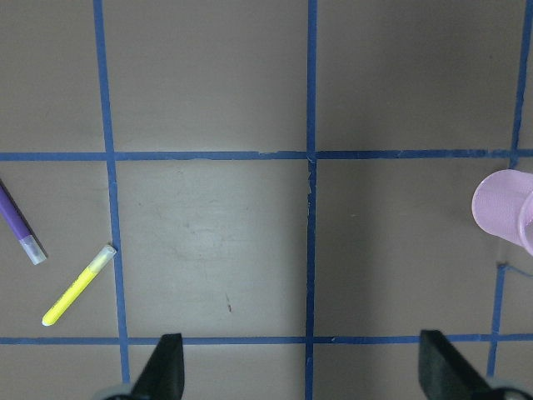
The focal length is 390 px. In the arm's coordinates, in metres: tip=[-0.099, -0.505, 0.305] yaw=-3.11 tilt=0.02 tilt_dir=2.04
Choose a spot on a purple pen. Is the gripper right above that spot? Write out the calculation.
Purple pen: pixel (8, 208)
Where the gripper would land: (278, 214)
Offset right in the image ~ -0.327 m
Offset up in the image ~ 0.016 m
Image right, in the arm's axes = (cos(yaw), sin(yaw)) = (cos(-3.11), sin(-3.11)) = (-1.000, -0.032)
Image up, in the arm's axes = (-sin(yaw), cos(yaw)) = (0.032, -1.000)
Move = offset right * image right + offset up * image up = -0.327 * (-1.000, -0.032) + 0.016 * (0.032, -1.000) = (0.328, -0.006) m
Target = tip + move = (-0.099, -0.505) + (0.328, -0.006) = (0.229, -0.511) m
Distance to move = sqrt(0.328**2 + (-0.006)**2) = 0.328 m
Lined up (within 0.02 m)? 0.328 >= 0.02, so no
